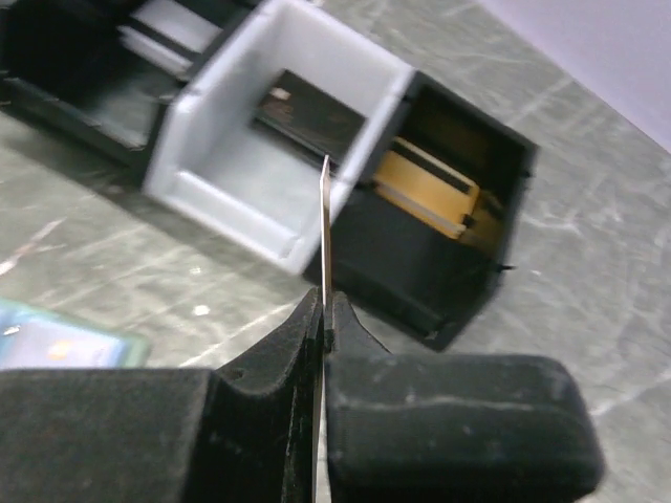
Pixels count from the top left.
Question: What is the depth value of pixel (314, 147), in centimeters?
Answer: Approximately 34.8 centimeters

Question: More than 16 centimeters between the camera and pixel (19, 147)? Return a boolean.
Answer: True

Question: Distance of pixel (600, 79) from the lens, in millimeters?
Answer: Approximately 505 millimeters

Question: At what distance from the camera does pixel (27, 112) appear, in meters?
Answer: Approximately 0.271 meters

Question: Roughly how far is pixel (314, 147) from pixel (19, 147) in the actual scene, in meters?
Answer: Approximately 0.216 meters

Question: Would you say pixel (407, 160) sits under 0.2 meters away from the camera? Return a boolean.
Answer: False

